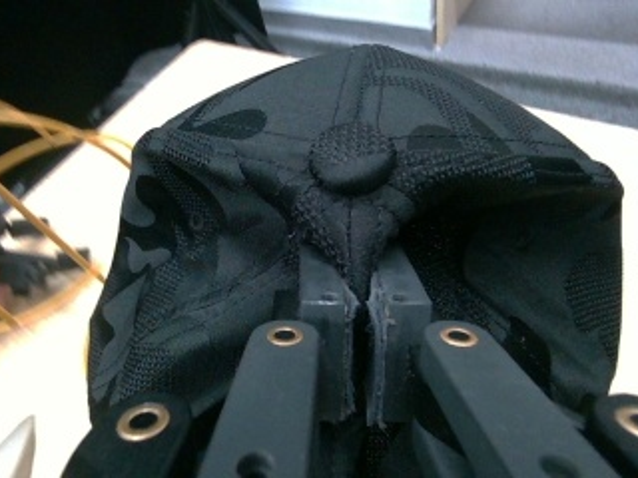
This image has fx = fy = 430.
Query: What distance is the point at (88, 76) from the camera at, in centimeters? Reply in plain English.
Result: Somewhere near 146.7 centimetres.
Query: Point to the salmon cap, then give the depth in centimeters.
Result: I don't see the salmon cap anywhere in the frame.
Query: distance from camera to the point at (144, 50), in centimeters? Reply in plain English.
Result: Roughly 160.1 centimetres.
